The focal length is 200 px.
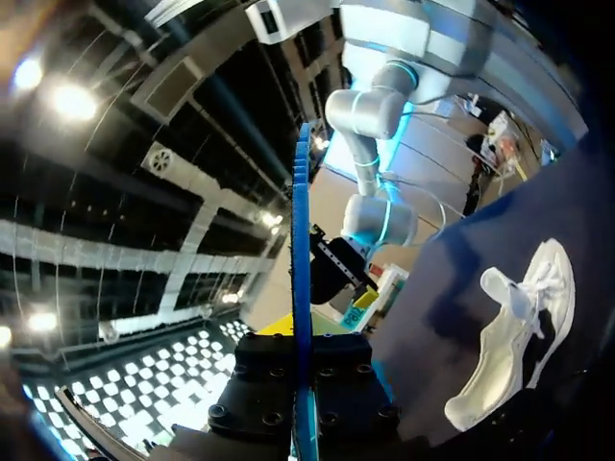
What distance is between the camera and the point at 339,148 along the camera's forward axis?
202.3 centimetres

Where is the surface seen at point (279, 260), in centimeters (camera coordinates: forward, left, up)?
(262.4, 34.7, -33.0)

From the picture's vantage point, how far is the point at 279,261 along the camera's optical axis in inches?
103.31

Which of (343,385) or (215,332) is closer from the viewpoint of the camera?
(343,385)

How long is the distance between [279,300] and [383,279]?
144.8 centimetres

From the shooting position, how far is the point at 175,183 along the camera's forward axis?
393.1 cm

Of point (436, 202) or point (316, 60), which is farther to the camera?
point (316, 60)

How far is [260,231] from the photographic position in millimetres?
7680

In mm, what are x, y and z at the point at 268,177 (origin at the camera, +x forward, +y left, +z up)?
(6517, 1242, 1946)

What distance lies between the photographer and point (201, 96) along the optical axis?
3.253 meters

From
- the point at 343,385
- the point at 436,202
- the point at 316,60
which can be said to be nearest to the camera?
the point at 343,385

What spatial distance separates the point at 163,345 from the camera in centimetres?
507.0

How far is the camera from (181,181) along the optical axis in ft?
13.223

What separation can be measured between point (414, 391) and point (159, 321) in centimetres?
751.6

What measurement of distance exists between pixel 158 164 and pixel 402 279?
15.483ft

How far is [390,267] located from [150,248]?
206.51 inches

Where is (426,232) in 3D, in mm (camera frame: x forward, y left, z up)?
(1997, -1349, 29)

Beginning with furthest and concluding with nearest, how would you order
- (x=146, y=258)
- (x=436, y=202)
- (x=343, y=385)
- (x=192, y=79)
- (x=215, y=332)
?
1. (x=215, y=332)
2. (x=146, y=258)
3. (x=192, y=79)
4. (x=436, y=202)
5. (x=343, y=385)

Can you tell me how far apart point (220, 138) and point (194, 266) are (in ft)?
12.632

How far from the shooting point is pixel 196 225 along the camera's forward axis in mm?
5054

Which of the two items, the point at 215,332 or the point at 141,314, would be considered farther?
the point at 215,332

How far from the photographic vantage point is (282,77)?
4.506 meters

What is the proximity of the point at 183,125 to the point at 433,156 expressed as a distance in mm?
4657
